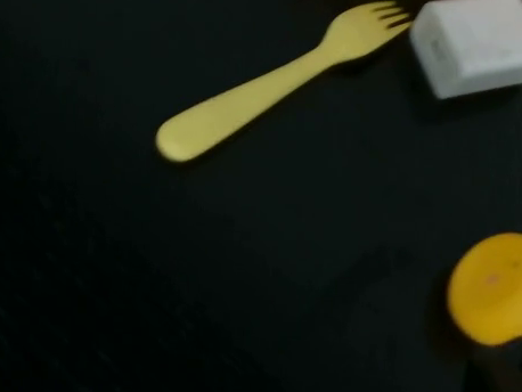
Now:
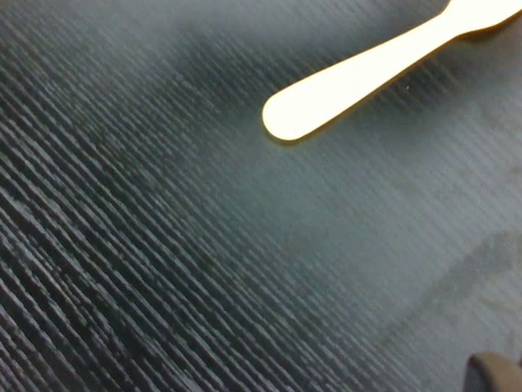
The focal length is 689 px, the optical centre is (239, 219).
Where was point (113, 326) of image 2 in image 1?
[14, 346]
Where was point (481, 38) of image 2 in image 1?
[355, 70]
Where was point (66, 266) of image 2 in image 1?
out of view
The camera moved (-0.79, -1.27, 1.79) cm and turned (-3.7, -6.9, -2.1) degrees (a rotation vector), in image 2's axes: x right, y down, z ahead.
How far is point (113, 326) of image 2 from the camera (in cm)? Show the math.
Same point in image 1: (14, 346)
Lens distortion: small
With the camera's turn undone = (14, 346) rotated by (3.7, 6.9, 2.1) degrees = (101, 291)
Shift in y = 291 - 326 = -35 px
Pixels from centre = 291 - 219 = 72 px
Depth = (focal length · move down - pixels from centre · move ahead) / shift = (689 · (-1.27) - 72 · 1.79) / (-35) = (-875.03 - 128.88) / (-35) = -1003.91 / (-35) = 28.7 cm
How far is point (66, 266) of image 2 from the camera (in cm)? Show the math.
Same point in image 1: out of view, so can't triangulate
Estimated depth ≈ 28.9 cm
